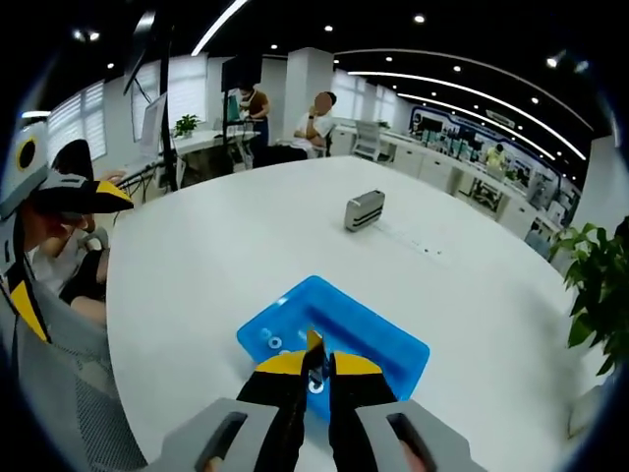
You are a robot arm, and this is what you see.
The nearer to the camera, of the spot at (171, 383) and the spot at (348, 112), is the spot at (171, 383).
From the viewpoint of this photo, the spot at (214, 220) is 0.435 meters away.
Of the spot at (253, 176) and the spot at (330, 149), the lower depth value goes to the spot at (253, 176).
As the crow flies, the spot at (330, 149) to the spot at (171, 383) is 3.204 meters.
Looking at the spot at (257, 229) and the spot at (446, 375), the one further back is the spot at (257, 229).
